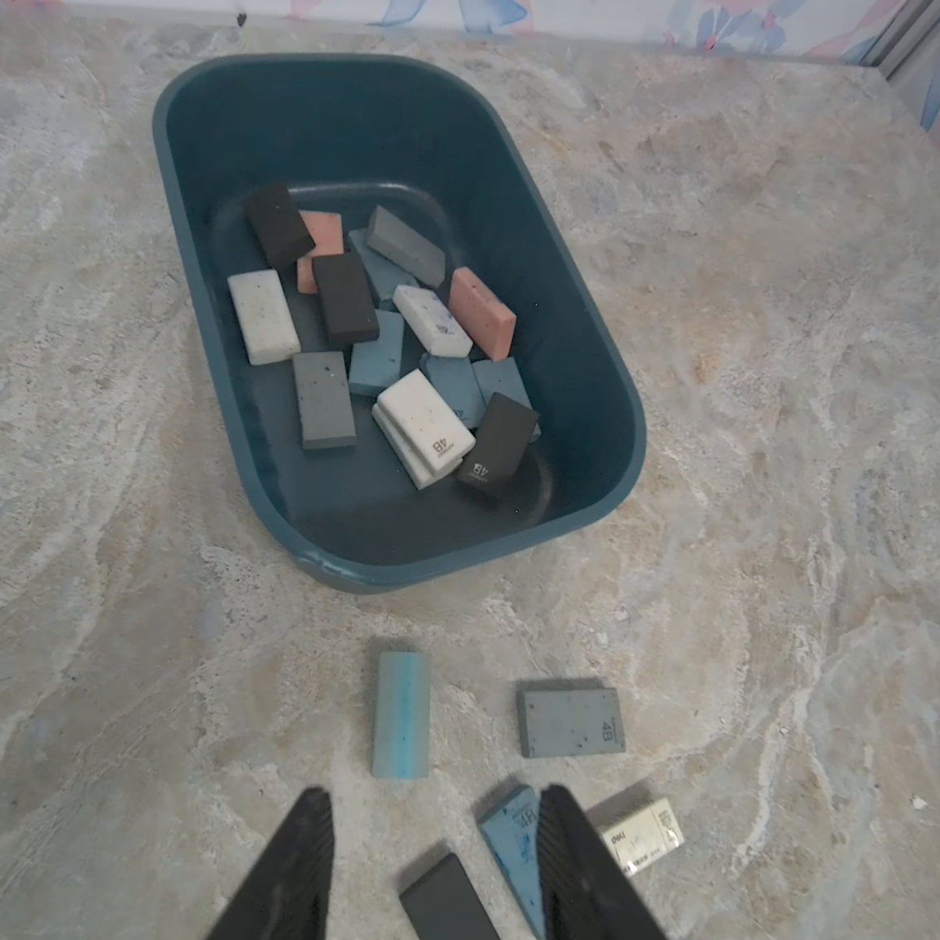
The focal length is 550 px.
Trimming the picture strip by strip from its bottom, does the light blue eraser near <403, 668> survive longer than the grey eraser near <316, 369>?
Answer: no
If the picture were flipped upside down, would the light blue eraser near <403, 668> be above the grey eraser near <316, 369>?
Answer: yes
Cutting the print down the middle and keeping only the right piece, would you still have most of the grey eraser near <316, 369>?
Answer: no
